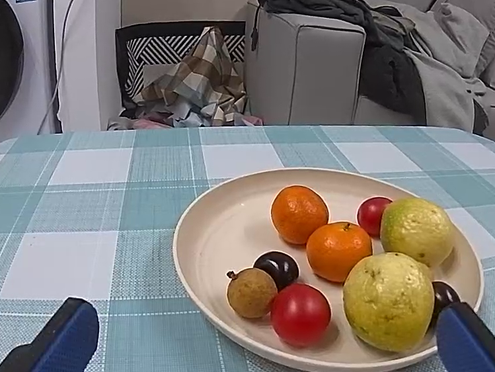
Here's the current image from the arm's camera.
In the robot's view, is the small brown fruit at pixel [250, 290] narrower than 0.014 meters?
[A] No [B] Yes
A
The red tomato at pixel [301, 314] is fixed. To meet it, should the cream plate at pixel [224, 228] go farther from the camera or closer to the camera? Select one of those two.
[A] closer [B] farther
A
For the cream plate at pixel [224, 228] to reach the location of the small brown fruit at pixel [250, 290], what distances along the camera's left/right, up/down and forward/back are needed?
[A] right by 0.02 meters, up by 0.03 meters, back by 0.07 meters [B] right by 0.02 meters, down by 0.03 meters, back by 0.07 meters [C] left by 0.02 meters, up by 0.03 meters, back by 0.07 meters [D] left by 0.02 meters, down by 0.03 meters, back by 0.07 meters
B
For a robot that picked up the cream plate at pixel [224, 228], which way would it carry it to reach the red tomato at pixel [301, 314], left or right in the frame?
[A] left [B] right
B
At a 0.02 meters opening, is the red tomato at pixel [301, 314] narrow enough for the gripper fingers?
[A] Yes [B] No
B
